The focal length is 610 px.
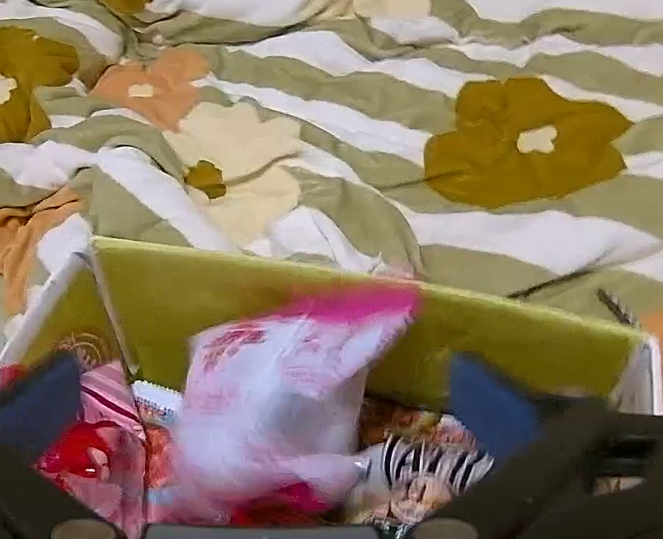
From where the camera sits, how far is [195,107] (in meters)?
0.77

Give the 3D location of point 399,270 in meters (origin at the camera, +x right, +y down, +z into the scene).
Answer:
(0.065, 0.001, 0.586)

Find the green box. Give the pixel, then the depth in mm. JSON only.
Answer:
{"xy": [508, 340], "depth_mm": 229}

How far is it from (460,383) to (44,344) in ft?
0.60

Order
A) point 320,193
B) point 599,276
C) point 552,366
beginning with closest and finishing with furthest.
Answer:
point 552,366
point 599,276
point 320,193

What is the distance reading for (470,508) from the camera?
67 mm

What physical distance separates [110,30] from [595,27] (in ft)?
2.47

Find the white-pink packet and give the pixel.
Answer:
[277, 390]

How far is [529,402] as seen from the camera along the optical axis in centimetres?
10.5

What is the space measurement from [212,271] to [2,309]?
488 mm

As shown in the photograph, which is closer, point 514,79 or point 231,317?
point 231,317

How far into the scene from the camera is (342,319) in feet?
0.59

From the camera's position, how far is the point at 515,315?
0.22m

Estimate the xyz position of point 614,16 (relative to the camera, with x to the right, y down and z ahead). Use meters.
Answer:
(0.420, -0.351, 0.768)

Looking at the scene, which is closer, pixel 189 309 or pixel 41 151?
pixel 189 309

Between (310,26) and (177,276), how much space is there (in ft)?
2.27

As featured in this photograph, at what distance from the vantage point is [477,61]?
0.78 meters

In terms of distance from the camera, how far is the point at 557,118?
68.0 centimetres

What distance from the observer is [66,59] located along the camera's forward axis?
819 mm
